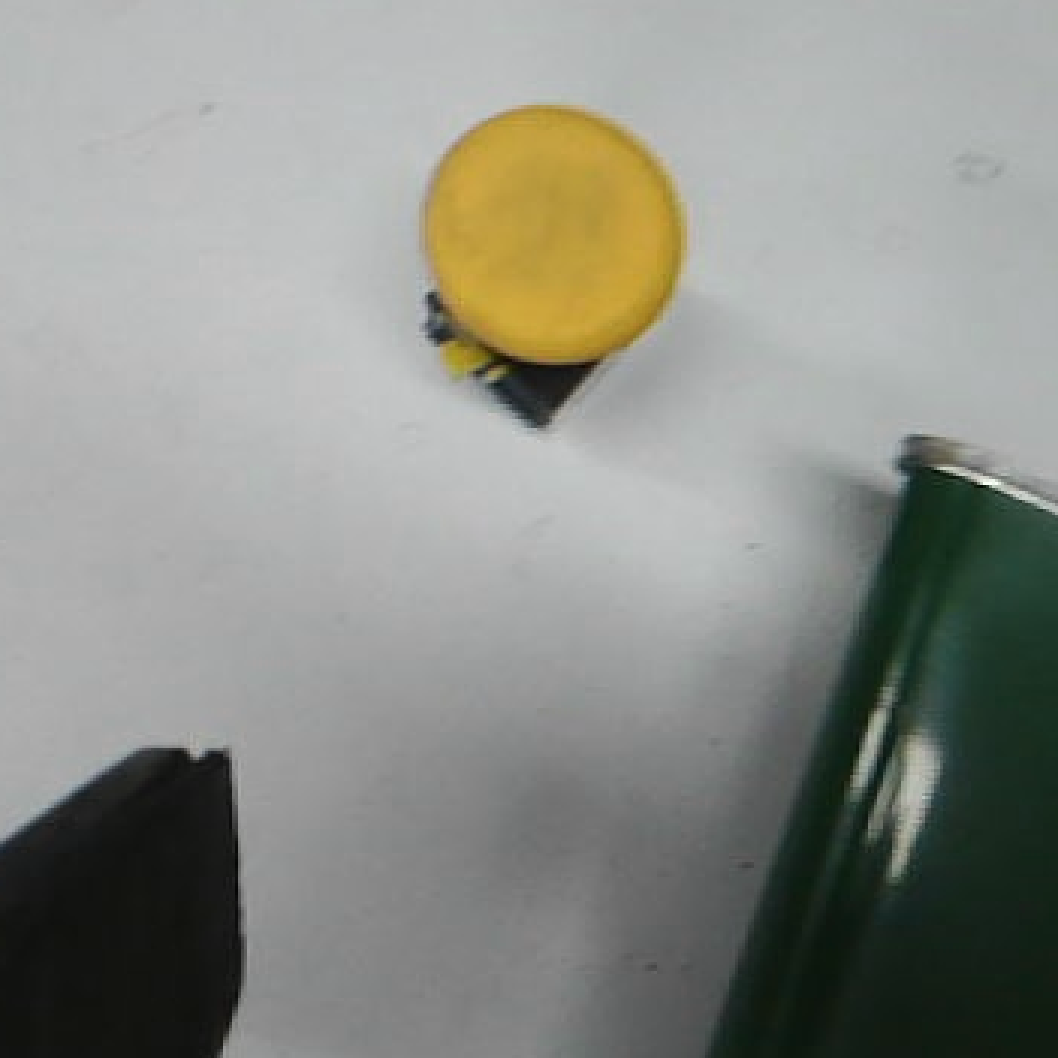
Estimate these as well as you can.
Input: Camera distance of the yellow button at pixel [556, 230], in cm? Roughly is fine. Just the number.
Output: 22
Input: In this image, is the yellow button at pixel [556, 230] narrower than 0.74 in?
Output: No.
